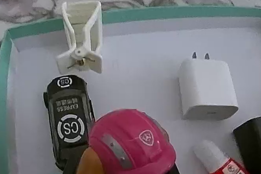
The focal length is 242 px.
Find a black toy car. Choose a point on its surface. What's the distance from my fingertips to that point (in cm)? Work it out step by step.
Where the fingertips would meet: pixel (118, 164), depth ≈ 13.1 cm
Black toy car: pixel (68, 119), depth ≈ 15.7 cm
Forward = object depth − fingertip depth = 15.7 − 13.1 = 2.6 cm
Right of the fingertips ≈ -3.3 cm
Down from the fingertips ≈ -2.2 cm
Distance = √(forward² + right² + down²) = √(2.6² + (-3.3)² + (-2.2)²) = 4.7 cm
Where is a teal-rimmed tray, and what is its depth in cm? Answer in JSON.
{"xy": [1, 82], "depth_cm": 17.5}
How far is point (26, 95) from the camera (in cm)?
19.6
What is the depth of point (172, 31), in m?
0.233
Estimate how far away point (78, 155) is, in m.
0.111
